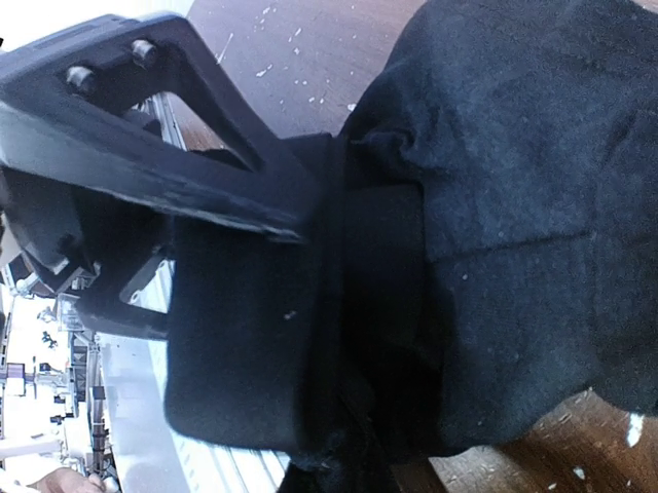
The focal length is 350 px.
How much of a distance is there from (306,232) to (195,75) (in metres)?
0.053

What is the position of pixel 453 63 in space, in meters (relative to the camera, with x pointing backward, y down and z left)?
(-0.080, -0.048, -0.032)

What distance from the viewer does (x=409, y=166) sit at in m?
0.091

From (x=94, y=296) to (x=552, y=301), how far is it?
14.8 centimetres

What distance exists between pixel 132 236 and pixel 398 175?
0.374 ft

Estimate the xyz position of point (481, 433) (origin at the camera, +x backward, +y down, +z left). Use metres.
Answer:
(-0.069, 0.045, -0.035)

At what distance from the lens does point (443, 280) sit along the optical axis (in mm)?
80

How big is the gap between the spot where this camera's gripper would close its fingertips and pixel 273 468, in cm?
7.3

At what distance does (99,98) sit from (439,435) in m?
0.117

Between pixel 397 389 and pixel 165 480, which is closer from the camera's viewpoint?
pixel 397 389

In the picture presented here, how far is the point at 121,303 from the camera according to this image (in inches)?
4.64

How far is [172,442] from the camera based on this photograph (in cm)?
22.5

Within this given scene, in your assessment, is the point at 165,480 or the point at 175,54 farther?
the point at 165,480

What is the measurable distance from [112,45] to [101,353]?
69.6cm

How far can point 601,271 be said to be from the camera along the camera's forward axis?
0.178ft

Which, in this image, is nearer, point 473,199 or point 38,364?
point 473,199

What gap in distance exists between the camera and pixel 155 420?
0.261 m

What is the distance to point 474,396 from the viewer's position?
0.071m

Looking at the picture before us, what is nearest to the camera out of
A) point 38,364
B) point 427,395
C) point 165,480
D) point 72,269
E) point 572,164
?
point 572,164

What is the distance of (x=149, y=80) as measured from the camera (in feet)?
0.255

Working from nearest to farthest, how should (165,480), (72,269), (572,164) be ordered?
(572,164) < (72,269) < (165,480)

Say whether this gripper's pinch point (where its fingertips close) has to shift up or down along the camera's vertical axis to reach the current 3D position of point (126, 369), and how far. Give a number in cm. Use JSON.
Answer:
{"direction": "down", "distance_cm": 10.0}

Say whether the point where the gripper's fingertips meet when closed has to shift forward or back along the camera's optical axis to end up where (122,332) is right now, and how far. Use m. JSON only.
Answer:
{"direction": "forward", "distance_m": 0.026}

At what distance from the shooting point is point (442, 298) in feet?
0.261

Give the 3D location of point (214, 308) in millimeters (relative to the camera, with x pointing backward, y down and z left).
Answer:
(-74, 15, 27)

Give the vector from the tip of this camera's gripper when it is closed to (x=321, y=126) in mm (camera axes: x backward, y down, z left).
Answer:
(-50, -104, 7)

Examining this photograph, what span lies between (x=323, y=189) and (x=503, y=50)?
0.059 m
